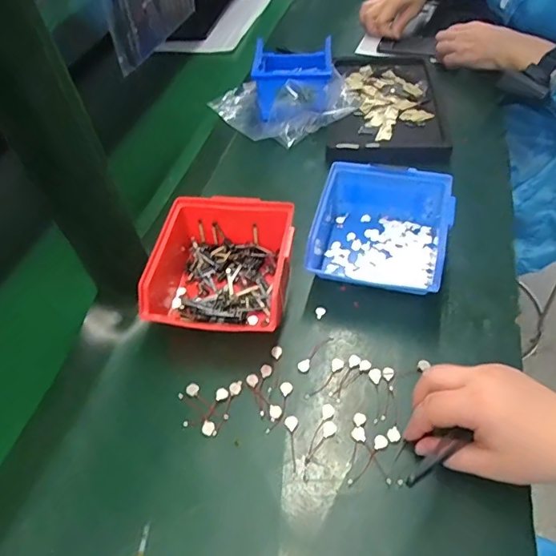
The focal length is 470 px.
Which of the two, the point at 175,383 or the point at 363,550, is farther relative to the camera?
the point at 175,383

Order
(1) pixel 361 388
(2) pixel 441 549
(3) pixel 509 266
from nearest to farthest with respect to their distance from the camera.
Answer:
(2) pixel 441 549 < (1) pixel 361 388 < (3) pixel 509 266

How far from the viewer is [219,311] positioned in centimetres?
44.5

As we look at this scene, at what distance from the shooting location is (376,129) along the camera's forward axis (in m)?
0.621

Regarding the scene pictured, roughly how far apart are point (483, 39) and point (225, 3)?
583 mm

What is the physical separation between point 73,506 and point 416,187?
1.360ft

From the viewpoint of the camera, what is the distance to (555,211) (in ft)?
2.546

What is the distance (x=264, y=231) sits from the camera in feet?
1.575

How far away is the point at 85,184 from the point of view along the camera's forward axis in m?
0.373

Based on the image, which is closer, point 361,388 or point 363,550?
point 363,550

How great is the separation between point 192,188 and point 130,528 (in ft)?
1.278

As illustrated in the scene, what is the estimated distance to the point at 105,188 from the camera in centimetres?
38.3

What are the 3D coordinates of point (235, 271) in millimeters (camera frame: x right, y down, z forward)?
(-43, -7, 476)

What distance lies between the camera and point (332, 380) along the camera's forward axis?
1.318 ft

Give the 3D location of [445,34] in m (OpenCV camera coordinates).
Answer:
(0.252, -0.368, 0.713)

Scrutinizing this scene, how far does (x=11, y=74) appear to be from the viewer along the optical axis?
0.304 meters

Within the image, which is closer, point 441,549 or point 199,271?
point 441,549

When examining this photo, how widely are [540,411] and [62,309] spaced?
1.436ft

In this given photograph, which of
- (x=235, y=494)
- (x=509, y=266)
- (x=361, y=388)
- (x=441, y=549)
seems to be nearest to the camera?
(x=441, y=549)

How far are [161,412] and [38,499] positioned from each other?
103 mm

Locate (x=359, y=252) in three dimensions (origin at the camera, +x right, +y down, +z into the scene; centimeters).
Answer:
(8.5, -2.6, 49.5)

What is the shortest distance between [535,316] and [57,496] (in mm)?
1203

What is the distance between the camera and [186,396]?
39.9 centimetres
